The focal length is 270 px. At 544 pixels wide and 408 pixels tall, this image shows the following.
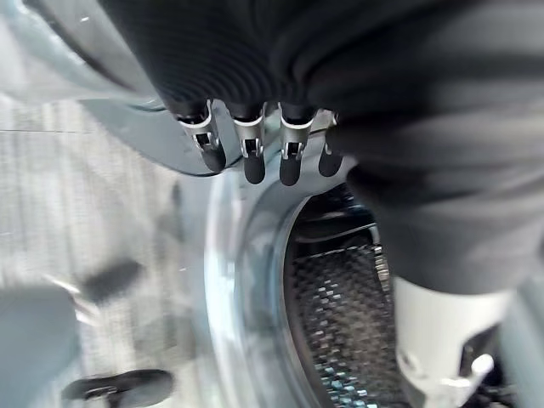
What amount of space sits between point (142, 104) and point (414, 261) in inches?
11.54

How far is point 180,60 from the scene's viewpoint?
7.7cm

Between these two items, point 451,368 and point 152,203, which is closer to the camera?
point 451,368

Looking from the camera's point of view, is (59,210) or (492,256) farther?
(59,210)

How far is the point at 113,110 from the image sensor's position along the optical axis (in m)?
0.29

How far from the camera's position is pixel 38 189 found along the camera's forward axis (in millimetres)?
471

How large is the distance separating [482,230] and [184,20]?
0.08 m

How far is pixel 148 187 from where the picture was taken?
1.809 ft

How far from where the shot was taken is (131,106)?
0.28 meters

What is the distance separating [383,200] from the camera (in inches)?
2.60

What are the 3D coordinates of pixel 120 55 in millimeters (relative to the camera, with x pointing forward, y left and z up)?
(239, 141, 146)

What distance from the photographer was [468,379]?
0.07 meters

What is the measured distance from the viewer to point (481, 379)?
0.501ft

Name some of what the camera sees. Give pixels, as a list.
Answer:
- perforated drum [339,323]

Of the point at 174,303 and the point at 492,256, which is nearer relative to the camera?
the point at 492,256

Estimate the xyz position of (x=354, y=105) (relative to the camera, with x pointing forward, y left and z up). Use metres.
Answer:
(0.063, -0.018, 0.027)

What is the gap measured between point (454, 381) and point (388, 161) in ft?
0.21

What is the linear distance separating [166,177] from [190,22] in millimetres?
553
